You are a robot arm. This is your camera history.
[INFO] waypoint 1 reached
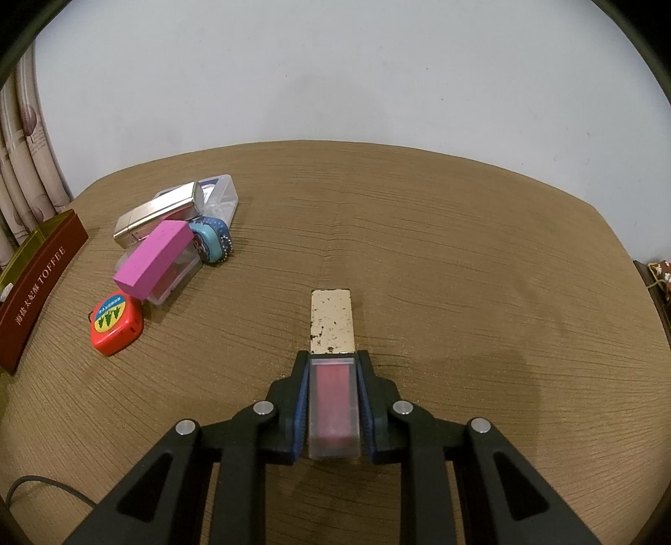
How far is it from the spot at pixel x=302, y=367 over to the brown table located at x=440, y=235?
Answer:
6.0 inches
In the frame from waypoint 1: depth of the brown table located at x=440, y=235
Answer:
7.5 inches
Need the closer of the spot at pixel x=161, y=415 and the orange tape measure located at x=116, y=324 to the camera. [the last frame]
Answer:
the spot at pixel x=161, y=415
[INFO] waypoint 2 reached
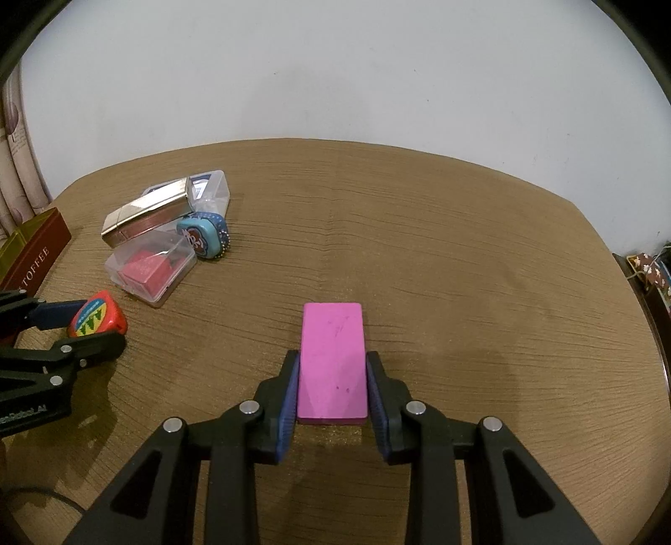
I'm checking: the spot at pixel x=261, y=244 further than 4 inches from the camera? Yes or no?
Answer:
yes
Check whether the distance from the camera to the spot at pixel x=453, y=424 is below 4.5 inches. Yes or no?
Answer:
yes
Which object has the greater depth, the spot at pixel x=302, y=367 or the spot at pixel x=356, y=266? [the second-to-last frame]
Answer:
the spot at pixel x=356, y=266
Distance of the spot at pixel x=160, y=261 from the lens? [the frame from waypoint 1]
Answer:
5.6 inches
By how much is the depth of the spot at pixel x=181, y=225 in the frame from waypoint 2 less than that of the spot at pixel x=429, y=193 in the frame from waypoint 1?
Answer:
2.8 inches
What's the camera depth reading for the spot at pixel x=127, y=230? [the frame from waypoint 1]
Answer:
6.1 inches
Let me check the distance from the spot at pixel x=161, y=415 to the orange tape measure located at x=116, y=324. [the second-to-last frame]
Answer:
2.9 inches
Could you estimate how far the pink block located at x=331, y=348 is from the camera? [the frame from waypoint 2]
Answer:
4.5 inches
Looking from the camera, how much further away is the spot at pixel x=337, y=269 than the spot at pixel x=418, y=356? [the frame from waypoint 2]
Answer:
1.6 inches
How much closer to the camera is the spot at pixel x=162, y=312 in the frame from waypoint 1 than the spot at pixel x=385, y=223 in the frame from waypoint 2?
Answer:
2.4 inches
